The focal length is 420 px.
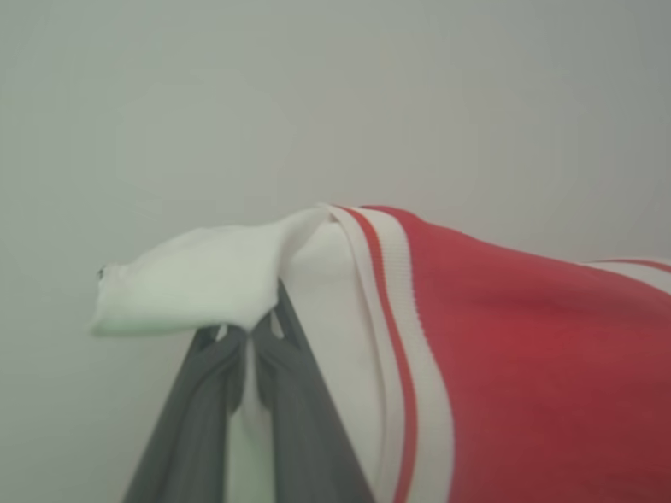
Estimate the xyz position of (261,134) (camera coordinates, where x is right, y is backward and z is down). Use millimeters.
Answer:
(-35, -196, -56)

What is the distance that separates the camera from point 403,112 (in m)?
0.21

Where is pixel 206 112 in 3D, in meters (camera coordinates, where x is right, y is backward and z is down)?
(-0.060, -0.188, -0.066)

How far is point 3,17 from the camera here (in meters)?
0.16

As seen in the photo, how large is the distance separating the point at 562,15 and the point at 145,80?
0.680 feet

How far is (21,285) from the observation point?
6.93 inches

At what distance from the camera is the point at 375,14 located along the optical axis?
19.6 cm

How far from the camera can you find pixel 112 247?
18.6 cm

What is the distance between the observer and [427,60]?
20.6 cm

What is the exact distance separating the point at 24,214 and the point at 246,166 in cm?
10.7

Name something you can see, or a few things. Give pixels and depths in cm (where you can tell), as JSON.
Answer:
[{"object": "garment", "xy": [579, 388]}, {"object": "pale bare wall", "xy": [67, 87], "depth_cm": 17.0}]

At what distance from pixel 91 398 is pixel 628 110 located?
0.32 m

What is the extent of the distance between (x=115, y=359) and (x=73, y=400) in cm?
3.1

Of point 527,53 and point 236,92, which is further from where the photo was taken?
point 527,53

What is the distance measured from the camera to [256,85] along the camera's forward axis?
0.19m

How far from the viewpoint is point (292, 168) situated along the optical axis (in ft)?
0.66

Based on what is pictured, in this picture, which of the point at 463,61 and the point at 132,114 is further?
the point at 463,61
